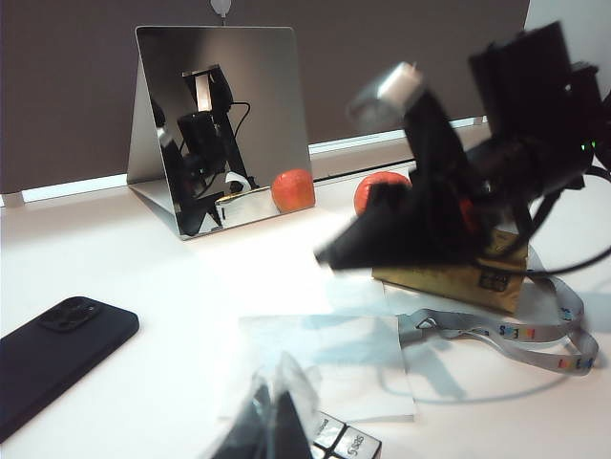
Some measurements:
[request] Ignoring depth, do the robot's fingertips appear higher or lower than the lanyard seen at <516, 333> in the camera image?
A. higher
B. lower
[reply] B
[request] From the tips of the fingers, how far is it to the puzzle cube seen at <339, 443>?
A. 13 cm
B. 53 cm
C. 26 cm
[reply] A
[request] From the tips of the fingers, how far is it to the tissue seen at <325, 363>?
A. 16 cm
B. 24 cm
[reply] B
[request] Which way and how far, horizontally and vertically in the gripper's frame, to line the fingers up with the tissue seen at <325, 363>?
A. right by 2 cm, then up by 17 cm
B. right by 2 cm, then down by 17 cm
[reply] B
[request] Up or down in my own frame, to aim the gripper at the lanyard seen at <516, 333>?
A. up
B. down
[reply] B
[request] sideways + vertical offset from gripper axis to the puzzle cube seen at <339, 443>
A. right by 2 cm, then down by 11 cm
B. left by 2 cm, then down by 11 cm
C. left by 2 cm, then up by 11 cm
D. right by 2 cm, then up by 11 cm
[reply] A
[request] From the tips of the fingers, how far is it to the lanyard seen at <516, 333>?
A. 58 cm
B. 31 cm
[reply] B
